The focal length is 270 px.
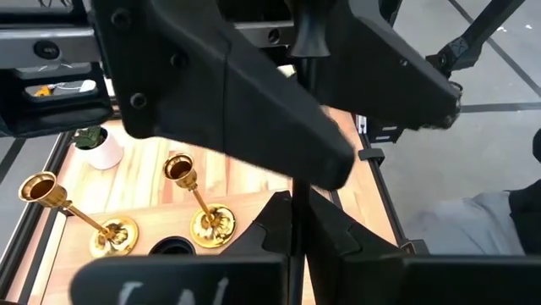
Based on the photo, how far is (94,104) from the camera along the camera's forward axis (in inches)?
4.26

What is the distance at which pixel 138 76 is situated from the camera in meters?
0.089

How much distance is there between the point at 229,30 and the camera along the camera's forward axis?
0.076m

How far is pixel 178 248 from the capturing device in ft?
0.640

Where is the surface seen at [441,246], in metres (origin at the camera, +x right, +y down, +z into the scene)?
(0.535, 0.288, 0.858)

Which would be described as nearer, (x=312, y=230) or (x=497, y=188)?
(x=312, y=230)

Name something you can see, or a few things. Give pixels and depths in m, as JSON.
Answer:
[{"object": "green plant", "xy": [99, 146], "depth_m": 0.582}]

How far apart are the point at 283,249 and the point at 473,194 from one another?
1839 millimetres

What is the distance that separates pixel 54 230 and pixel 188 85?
44.8 centimetres

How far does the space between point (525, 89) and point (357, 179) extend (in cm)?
229.1

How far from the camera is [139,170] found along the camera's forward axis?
2.065 feet

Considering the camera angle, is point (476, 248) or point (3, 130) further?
point (476, 248)

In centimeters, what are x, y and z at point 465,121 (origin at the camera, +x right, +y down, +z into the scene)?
(130.6, -22.6, 183.7)

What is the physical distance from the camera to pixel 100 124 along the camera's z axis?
4.19 inches

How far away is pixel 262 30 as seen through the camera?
0.120 m

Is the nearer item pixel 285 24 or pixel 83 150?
pixel 285 24

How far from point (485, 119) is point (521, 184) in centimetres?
51.2

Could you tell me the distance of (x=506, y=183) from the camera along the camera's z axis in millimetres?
1551
